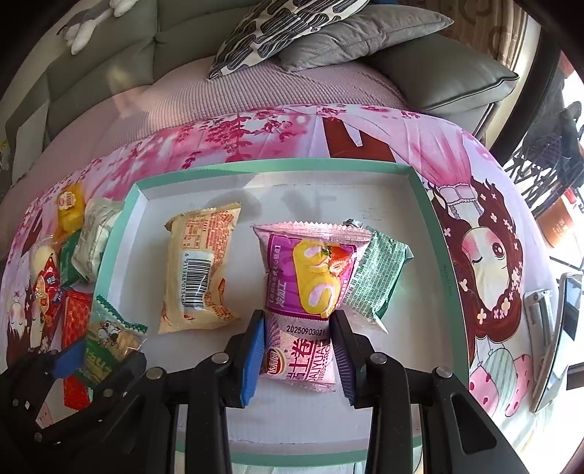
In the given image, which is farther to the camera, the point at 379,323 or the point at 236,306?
the point at 236,306

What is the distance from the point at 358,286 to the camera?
0.14m

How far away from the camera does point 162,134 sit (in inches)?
10.65

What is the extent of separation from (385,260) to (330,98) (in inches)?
12.43

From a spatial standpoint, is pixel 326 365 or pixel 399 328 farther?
pixel 399 328

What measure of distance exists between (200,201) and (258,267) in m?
0.10

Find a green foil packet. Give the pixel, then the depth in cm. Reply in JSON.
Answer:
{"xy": [376, 279], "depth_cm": 13.9}

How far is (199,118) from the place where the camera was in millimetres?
303

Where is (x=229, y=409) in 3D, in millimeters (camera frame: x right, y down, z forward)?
(-48, 108, 128)

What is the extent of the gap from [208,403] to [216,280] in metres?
0.10

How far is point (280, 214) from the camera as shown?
195 millimetres

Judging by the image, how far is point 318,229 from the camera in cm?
11.5

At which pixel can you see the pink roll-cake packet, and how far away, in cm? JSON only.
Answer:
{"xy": [304, 306], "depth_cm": 10.4}

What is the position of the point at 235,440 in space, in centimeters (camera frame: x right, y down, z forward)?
(-4.3, 13.2, 11.8)

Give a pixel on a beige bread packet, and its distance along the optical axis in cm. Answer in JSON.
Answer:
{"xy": [199, 269], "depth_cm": 13.1}

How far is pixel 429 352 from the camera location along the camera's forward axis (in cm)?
14.0

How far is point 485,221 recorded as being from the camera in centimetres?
18.9

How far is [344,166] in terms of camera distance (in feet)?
0.63

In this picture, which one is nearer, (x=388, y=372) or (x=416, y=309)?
(x=388, y=372)

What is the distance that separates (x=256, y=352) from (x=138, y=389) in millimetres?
51
